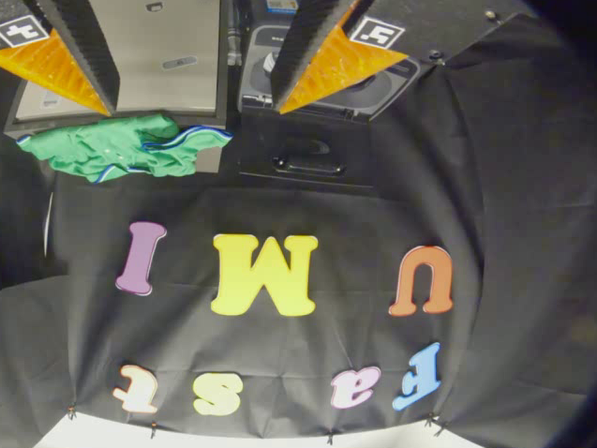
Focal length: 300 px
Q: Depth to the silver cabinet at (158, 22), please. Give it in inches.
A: 16.6 inches
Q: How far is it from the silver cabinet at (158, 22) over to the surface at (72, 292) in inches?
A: 41.6 inches
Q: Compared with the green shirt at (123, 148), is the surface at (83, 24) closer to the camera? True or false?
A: true
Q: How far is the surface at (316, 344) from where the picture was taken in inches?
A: 40.7 inches
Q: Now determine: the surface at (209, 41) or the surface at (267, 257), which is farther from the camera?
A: the surface at (267, 257)
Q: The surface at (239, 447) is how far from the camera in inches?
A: 37.0 inches
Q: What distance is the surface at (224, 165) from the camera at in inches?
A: 40.6 inches
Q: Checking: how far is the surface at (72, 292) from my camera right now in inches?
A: 33.6 inches
